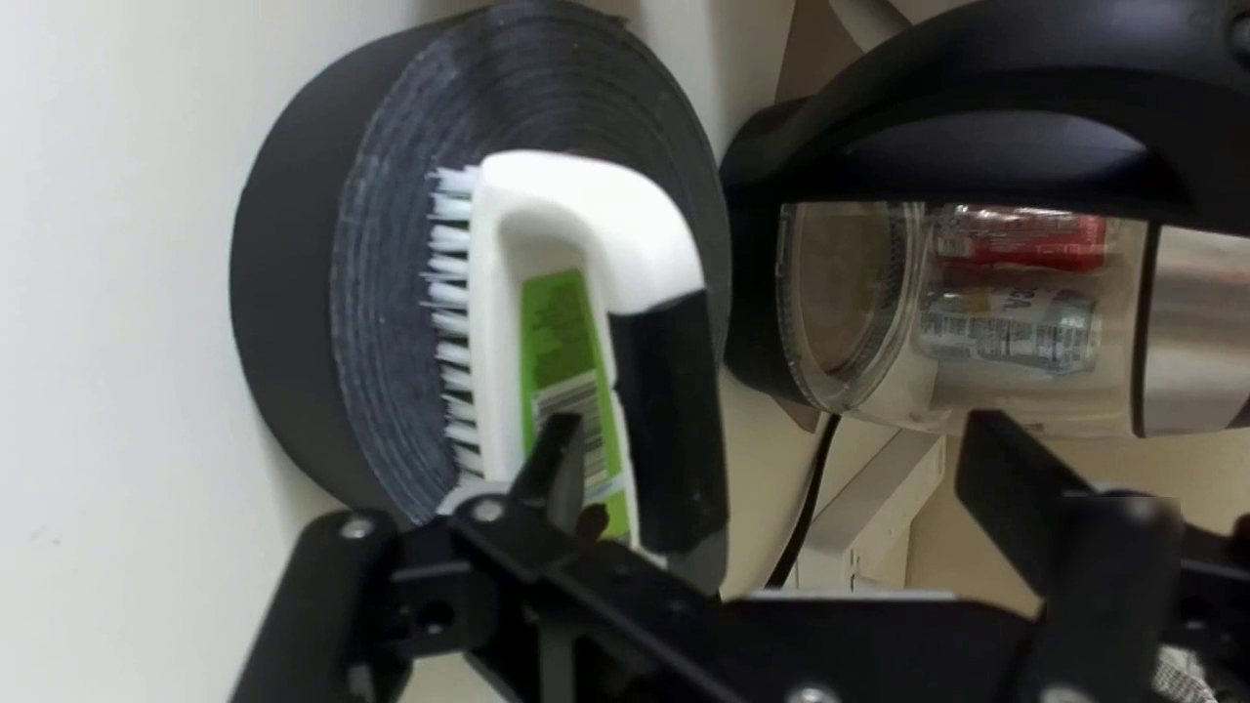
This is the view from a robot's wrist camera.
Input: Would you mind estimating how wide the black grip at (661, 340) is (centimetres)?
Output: 1.9 centimetres
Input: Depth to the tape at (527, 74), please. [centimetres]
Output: 17.5 centimetres
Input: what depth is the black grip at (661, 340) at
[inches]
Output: 5.3 inches
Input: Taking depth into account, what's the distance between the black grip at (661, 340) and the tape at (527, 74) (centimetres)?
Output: 8.3 centimetres
